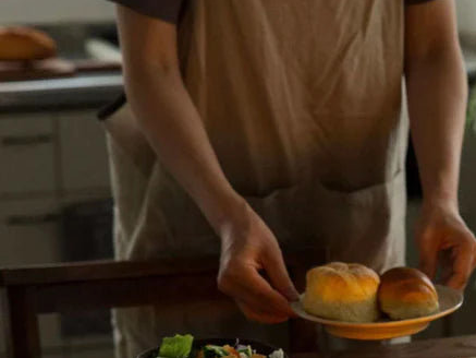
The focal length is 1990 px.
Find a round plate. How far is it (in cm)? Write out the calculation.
Location: (387, 326)
Edge pixels: (297, 315), (463, 302)
Span in pixels = √((463 - 297)² + (315 - 302)²) = 167 px
Actual span ≈ 17.9 cm
Distance from the camera = focal length × actual span / span in pixels = 1990 × 17.9 / 167 = 213.3 cm
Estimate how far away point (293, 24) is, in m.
2.60
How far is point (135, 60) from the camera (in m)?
2.49
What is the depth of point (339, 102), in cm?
265.0
